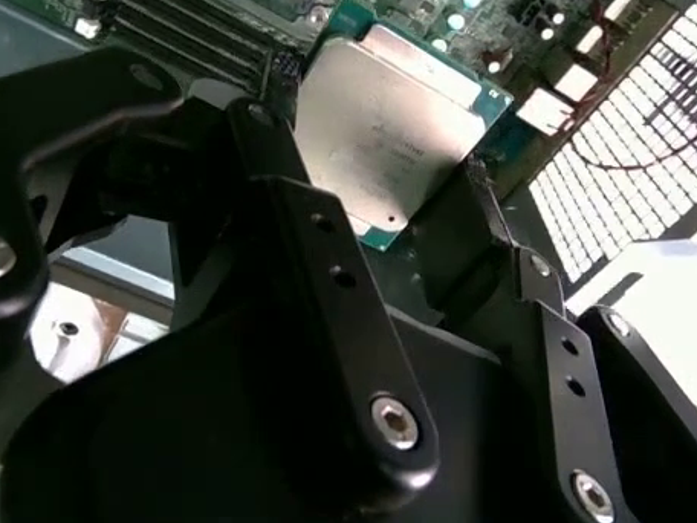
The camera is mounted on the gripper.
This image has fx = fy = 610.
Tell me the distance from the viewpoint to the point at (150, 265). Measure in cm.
Around 20.5 centimetres.

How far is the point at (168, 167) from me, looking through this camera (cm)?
Around 10.4 centimetres.

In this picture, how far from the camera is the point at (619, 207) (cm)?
Around 24.0 centimetres.

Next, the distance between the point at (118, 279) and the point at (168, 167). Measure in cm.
Around 10.8 centimetres.

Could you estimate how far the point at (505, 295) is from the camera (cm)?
Around 12.0 centimetres.

